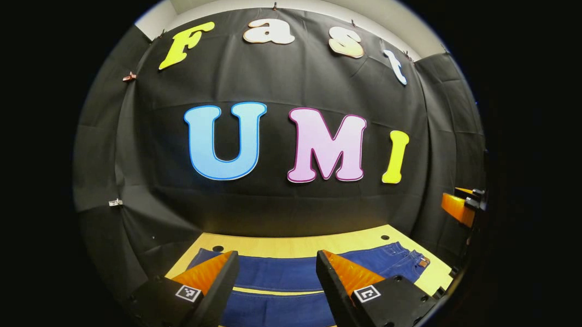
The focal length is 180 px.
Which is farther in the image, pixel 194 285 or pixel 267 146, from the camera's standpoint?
pixel 267 146

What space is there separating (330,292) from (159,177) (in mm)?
684

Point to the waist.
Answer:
(413, 260)

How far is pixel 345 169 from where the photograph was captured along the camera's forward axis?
0.624 meters

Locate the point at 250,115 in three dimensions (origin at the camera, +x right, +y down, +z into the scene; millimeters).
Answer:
(-128, -179, 538)

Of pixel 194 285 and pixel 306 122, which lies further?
pixel 306 122

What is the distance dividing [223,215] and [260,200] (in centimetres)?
16.6

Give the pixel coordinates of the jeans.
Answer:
[279, 274]

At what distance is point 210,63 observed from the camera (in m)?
0.476

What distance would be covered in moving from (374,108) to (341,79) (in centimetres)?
18.6

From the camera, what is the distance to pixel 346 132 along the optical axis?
1.980 feet

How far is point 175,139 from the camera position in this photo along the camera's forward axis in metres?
0.508

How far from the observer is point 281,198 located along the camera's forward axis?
0.614 meters

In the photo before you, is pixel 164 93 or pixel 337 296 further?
pixel 164 93

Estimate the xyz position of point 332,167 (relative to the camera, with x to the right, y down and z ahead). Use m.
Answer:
(0.149, 0.014, 0.613)

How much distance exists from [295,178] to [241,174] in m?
0.186

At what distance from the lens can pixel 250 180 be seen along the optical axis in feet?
1.915

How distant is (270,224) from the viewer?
629mm

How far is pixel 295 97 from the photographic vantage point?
0.556 meters
